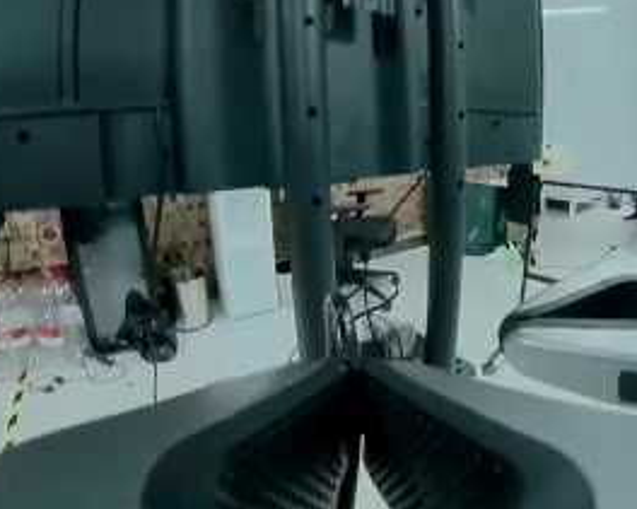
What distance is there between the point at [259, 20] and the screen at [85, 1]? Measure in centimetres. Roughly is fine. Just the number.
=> 21
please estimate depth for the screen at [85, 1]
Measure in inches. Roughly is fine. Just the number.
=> 12
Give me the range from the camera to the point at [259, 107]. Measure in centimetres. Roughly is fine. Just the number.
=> 41
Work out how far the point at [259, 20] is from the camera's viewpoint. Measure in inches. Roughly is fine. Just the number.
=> 15
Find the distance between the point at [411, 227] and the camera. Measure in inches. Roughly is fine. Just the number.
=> 117
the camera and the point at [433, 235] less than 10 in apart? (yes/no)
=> no
